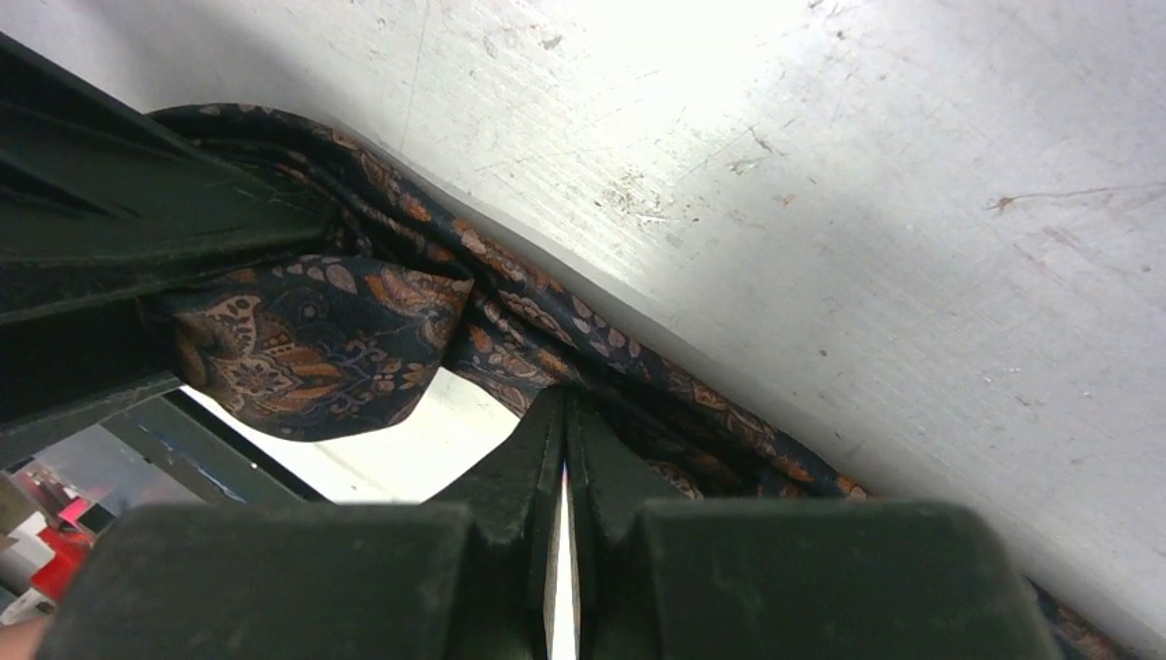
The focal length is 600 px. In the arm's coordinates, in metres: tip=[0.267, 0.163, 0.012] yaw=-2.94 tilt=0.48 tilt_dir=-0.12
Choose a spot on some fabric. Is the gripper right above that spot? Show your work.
Fabric: at (318, 336)
Where the gripper would land: (572, 393)
Offset right in the image ≈ -0.039 m
Offset up in the image ≈ 0.032 m
Image right, in the arm's axes = (cos(yaw), sin(yaw)) = (cos(-2.94), sin(-2.94)) = (-0.980, -0.200)
Image up, in the arm's axes = (-sin(yaw), cos(yaw)) = (0.200, -0.980)
Move = offset right × image right + offset up × image up = -0.039 × (-0.980, -0.200) + 0.032 × (0.200, -0.980) = (0.045, -0.024) m
New position = tip + move = (0.267, 0.163) + (0.045, -0.024) = (0.312, 0.139) m
Distance to move = √(0.045² + (-0.024)²) = 0.051 m
Lined up (within 0.02 m)? 0.051 ≥ 0.02, so no
